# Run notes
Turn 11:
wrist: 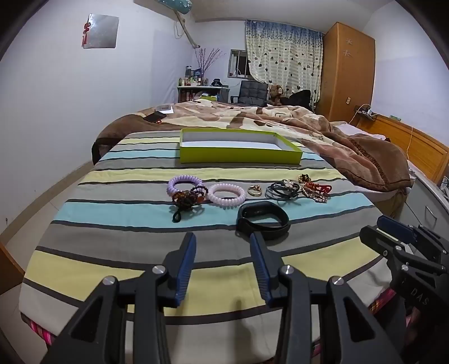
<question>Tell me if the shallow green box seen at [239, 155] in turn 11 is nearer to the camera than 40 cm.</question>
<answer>yes</answer>
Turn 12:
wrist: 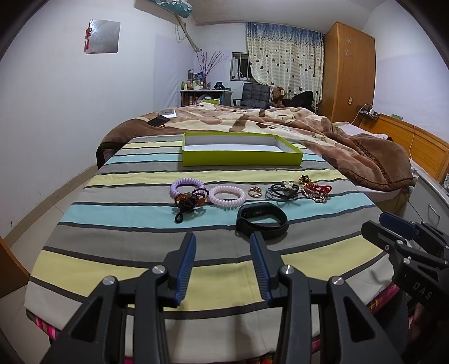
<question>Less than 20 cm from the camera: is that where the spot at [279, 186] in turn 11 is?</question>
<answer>no</answer>
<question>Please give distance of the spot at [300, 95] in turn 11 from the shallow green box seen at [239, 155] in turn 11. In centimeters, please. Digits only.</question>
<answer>259.6</answer>
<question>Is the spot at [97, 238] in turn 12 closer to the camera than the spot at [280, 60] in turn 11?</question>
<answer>yes</answer>
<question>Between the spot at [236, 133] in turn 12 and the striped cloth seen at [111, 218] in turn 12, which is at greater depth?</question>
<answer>spot at [236, 133] in turn 12</answer>
